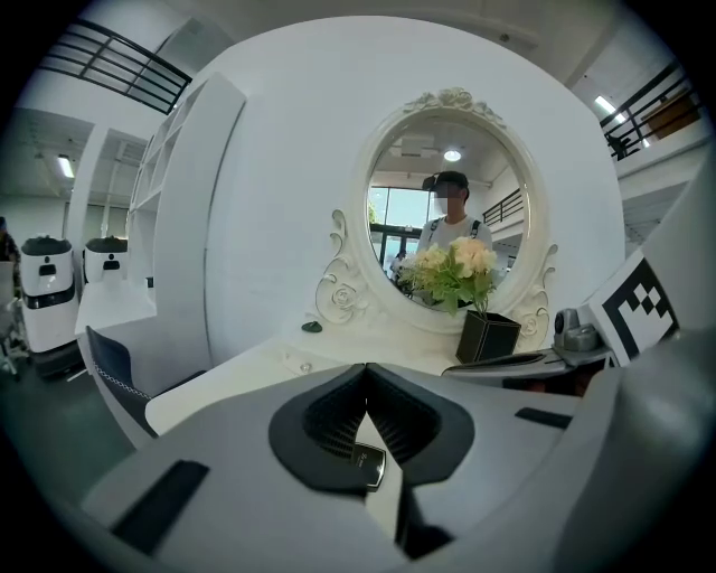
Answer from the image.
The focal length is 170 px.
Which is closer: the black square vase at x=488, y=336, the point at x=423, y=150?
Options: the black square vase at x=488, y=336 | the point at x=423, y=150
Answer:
the black square vase at x=488, y=336
